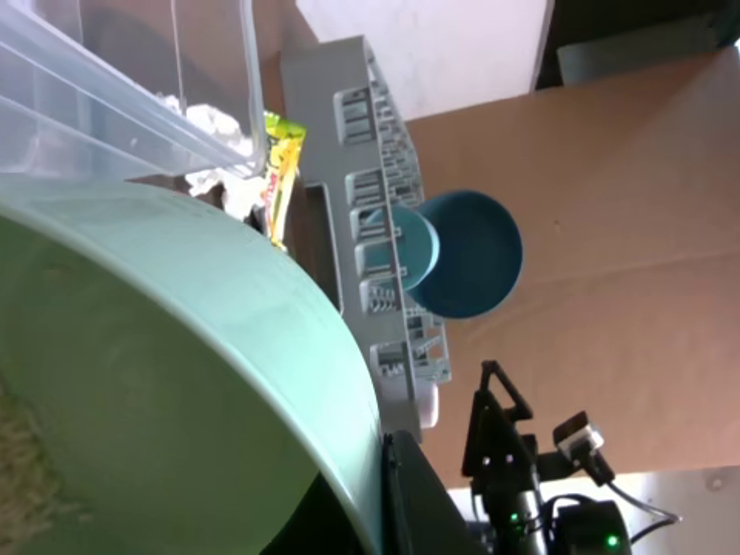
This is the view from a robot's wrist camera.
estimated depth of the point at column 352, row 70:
55.8cm.
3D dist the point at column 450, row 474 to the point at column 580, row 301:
45.6cm.
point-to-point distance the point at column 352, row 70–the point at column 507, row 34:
43.1cm.
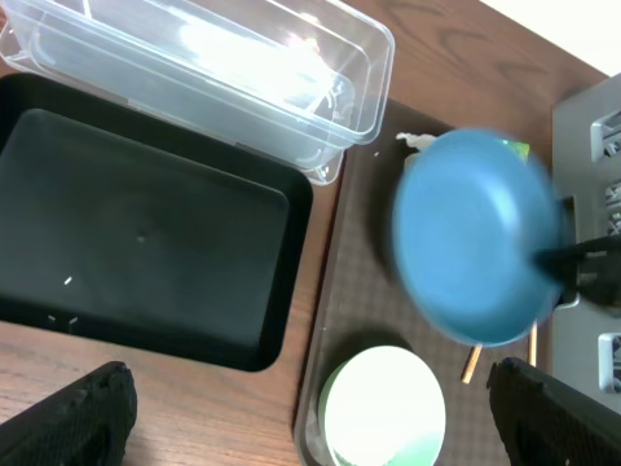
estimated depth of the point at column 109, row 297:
34.5cm.
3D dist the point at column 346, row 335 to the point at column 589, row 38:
60.7cm.
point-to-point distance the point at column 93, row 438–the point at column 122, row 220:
31.2cm.
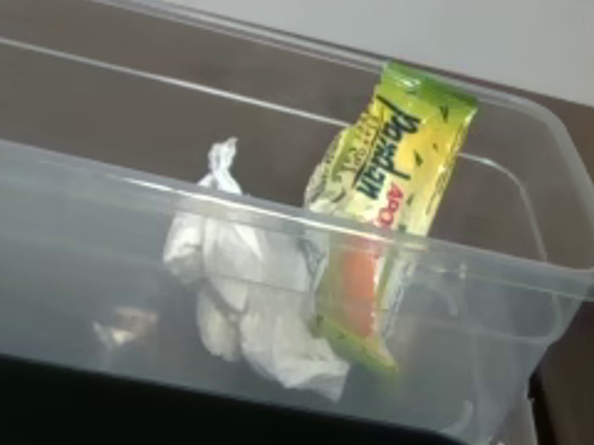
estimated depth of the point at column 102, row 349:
28.2cm.
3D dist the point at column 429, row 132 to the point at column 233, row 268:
12.4cm.
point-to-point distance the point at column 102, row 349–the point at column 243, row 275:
6.1cm.
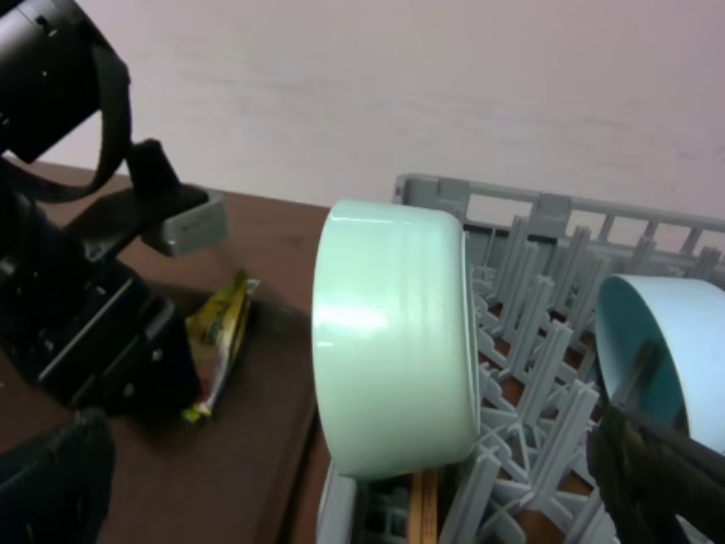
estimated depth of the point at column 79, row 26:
18.5cm.
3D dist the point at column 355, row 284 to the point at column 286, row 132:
46.8cm.
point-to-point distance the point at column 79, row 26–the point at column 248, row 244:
33.3cm.
